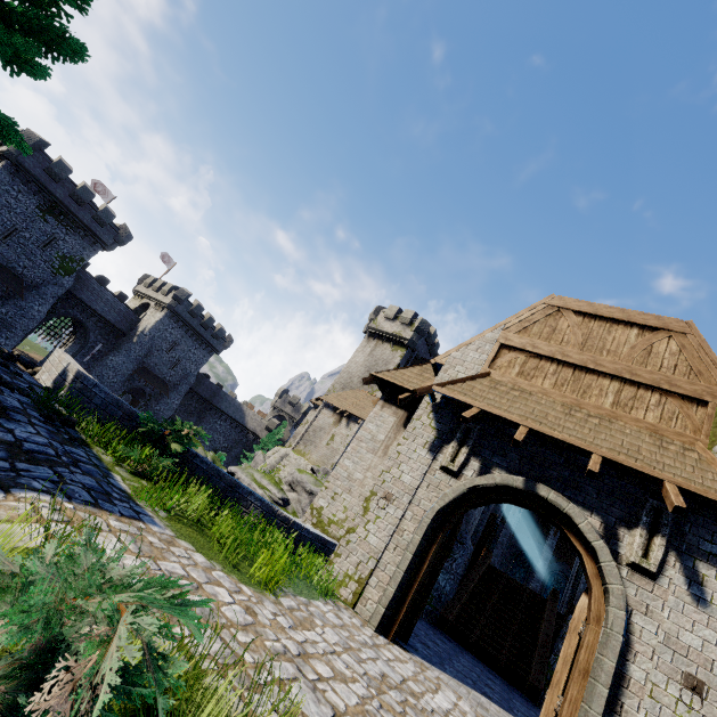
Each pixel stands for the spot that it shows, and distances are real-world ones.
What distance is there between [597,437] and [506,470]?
6.17 ft

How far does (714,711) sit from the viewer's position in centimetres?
517

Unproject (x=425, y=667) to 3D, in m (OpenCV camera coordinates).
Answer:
(1.27, 5.78, 6.85)

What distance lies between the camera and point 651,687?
5.48 metres

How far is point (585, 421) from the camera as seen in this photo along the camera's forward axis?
767 centimetres

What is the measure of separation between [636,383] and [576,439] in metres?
2.39

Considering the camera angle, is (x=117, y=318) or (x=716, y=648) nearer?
(x=716, y=648)

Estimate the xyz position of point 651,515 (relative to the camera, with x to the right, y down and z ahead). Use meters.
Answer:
(5.29, 2.84, 6.57)

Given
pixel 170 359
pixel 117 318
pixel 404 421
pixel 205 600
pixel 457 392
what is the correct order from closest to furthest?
pixel 205 600
pixel 457 392
pixel 404 421
pixel 117 318
pixel 170 359

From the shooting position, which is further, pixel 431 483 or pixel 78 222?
pixel 78 222

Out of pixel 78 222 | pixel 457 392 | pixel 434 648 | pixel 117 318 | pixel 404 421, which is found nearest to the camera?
pixel 457 392

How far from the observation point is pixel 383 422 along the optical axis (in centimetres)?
1286

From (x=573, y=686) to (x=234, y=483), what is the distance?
722cm

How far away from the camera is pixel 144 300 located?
167 feet

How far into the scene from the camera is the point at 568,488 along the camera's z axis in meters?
7.32

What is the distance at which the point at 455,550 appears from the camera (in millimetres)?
14368

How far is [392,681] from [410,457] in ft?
14.0

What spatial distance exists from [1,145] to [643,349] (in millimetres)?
52453

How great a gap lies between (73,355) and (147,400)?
9.94 m

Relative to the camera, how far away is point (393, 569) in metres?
7.49

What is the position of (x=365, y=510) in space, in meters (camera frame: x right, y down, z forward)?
(0.16, 3.45, 8.30)

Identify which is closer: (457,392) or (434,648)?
(457,392)

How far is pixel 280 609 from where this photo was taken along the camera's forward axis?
486 cm
